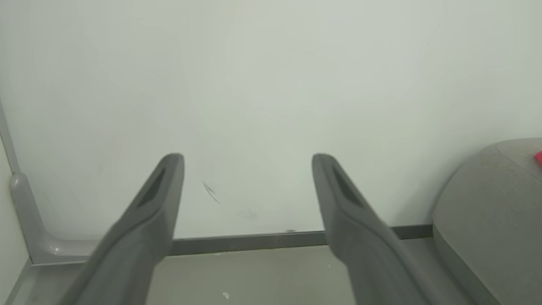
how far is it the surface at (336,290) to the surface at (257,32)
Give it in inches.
20.9
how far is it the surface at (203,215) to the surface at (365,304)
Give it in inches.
25.2
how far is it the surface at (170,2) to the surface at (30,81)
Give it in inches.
9.8
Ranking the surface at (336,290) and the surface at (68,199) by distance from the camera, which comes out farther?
surface at (336,290)
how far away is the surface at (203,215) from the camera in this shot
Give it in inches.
27.1
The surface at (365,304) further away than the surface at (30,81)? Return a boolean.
False
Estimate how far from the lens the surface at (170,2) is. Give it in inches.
17.6
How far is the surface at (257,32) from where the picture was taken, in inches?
19.7
